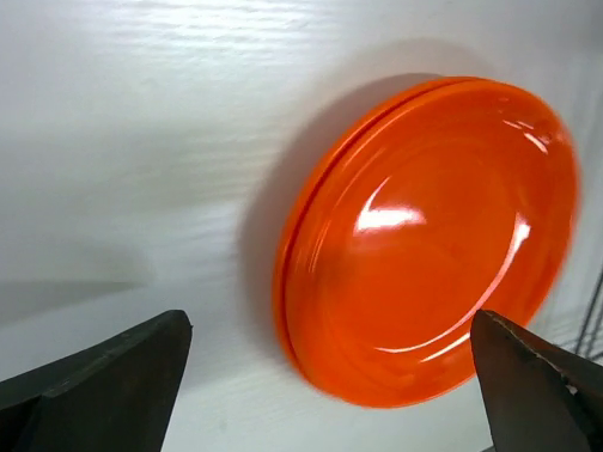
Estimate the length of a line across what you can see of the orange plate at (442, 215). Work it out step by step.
Physical size ≈ 15.0 cm
Opposite edges: (300, 369), (557, 118)
Size in pixels = √((557 - 300)² + (369 - 118)²) = 359 px
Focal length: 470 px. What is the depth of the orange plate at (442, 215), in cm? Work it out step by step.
Depth = focal length × physical size / size in pixels = 470 × 15.0 / 359 = 19.6 cm
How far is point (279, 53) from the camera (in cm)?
14.9
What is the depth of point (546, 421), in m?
0.09
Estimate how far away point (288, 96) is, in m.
0.16
